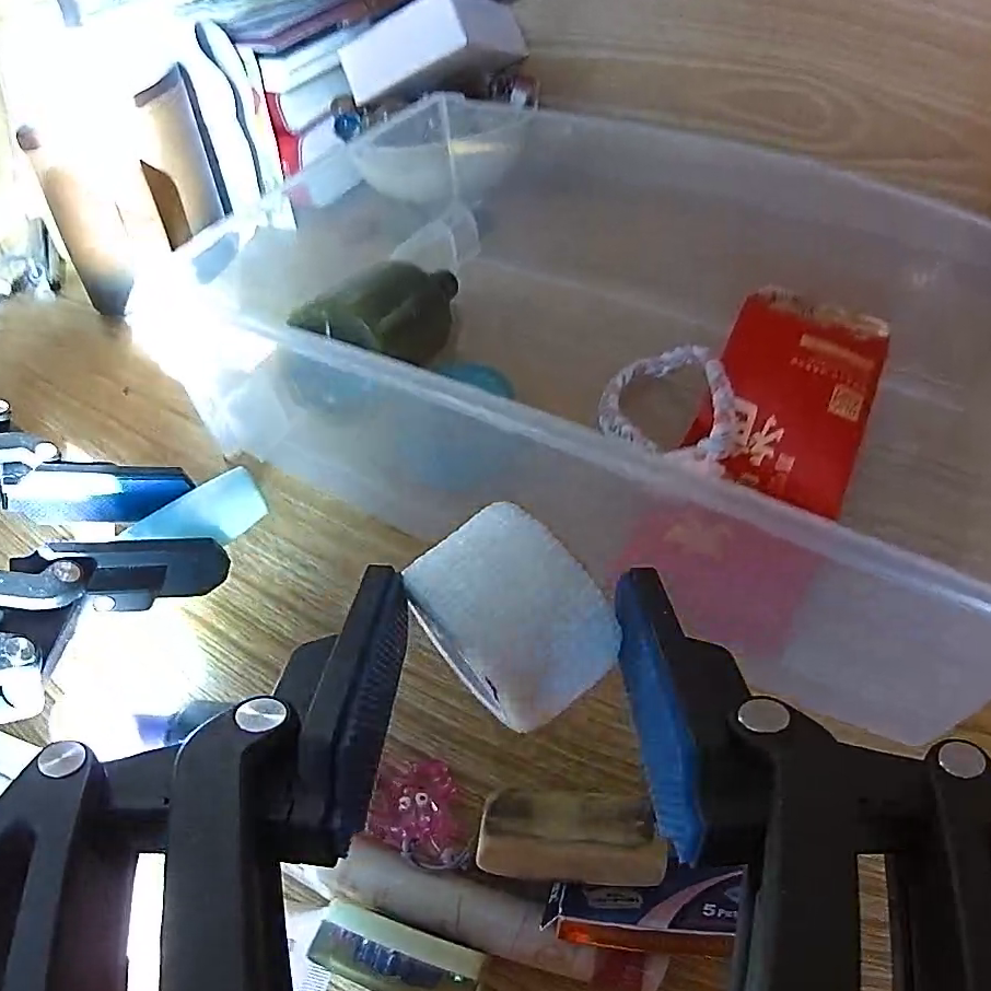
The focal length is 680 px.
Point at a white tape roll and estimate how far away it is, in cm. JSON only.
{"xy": [502, 596], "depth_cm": 10.7}
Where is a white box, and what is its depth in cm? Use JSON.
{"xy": [447, 34], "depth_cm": 27.9}
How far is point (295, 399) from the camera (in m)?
0.177
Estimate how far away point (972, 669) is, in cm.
10.7
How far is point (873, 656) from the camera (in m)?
0.123
